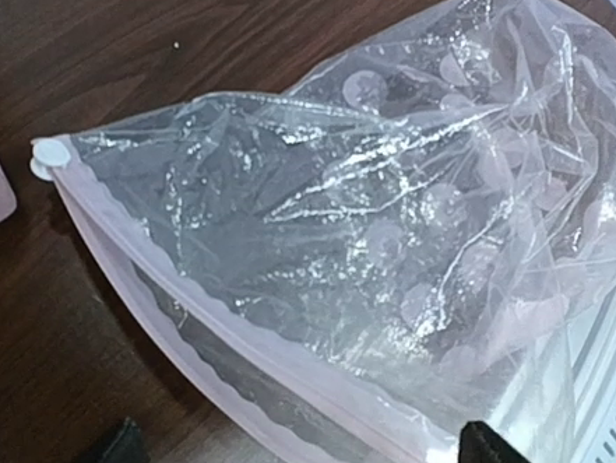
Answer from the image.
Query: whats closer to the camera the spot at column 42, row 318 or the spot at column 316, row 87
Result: the spot at column 42, row 318
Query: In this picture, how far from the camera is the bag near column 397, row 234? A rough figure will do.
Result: 0.25 m
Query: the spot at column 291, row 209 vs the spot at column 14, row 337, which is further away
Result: the spot at column 291, row 209
